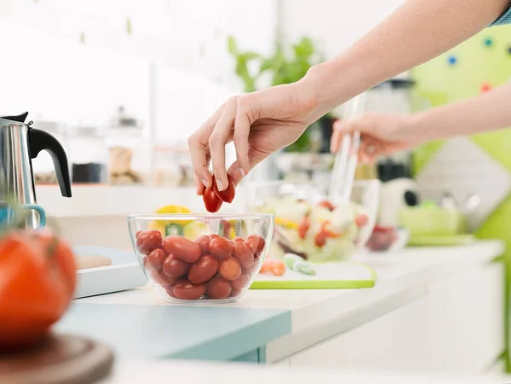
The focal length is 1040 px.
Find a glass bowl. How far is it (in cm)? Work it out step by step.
Location: (201, 253)
Edge pixels: (134, 251), (266, 253)
Apparent size = √((266 − 134)² + (253 − 251)²) = 132 px
Physical size ≈ 15.6 cm
Distance = focal length × physical size / apparent size = 1040 × 15.6 / 132 = 122.9 cm
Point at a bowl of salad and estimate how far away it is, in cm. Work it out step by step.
Location: (315, 218)
Edge pixels: (249, 209), (373, 224)
Apparent size = √((373 − 249)² + (224 − 209)²) = 125 px
Physical size ≈ 20.4 cm
Distance = focal length × physical size / apparent size = 1040 × 20.4 / 125 = 169.7 cm
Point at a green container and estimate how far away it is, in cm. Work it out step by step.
Location: (432, 221)
Edge pixels: (398, 218), (464, 224)
Apparent size = √((464 − 398)² + (224 − 218)²) = 66 px
Physical size ≈ 15.6 cm
Distance = focal length × physical size / apparent size = 1040 × 15.6 / 66 = 245.8 cm
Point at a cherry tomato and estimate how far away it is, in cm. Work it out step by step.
Location: (182, 248)
Edge pixels: (163, 239), (199, 256)
Apparent size = √((199 − 163)² + (256 − 239)²) = 40 px
Physical size ≈ 4.6 cm
Distance = focal length × physical size / apparent size = 1040 × 4.6 / 40 = 119.6 cm
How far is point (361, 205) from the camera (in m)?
1.805
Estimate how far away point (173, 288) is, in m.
1.250
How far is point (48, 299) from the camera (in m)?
0.877
